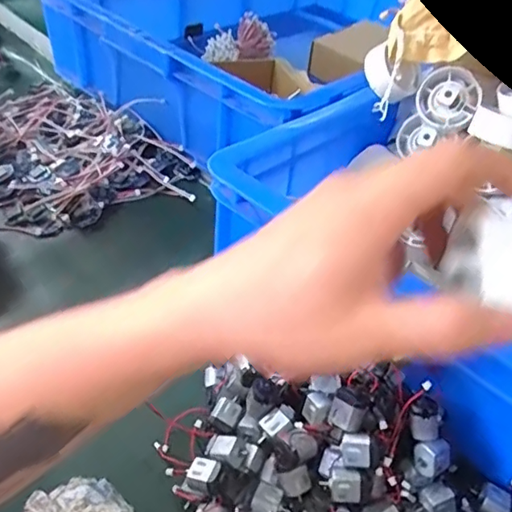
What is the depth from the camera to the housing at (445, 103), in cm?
47.6
